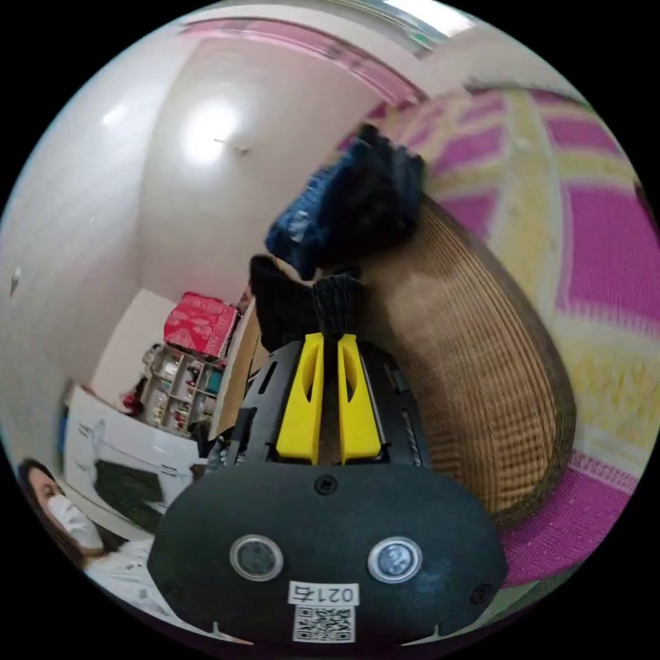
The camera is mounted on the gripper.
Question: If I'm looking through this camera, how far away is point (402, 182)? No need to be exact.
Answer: It's 10 inches away.

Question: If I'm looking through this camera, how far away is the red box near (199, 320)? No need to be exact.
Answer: It's 108 inches away.

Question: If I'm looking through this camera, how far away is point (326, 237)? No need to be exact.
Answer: It's 14 inches away.

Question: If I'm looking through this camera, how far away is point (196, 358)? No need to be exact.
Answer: It's 109 inches away.

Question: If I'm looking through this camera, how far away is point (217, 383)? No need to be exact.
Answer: It's 111 inches away.

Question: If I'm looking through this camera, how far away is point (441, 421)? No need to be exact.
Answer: It's 6 inches away.

